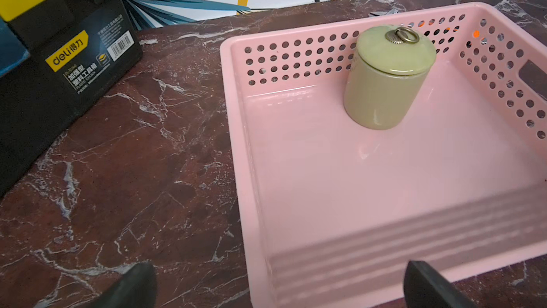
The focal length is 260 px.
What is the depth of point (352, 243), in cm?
24.2
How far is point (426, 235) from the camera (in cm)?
24.6
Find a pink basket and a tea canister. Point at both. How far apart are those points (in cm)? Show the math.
Pink basket: at (504, 176), depth ≈ 28.0 cm
Tea canister: at (395, 57), depth ≈ 25.5 cm
Offset in the image plane ≈ 17.1 cm
Depth offset = 28.0 - 25.5 = 2.5 cm
Distance = √(offset in the image plane² + depth offset²) = √(17.1² + 2.5²) = 17.3 cm
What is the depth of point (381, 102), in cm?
28.4
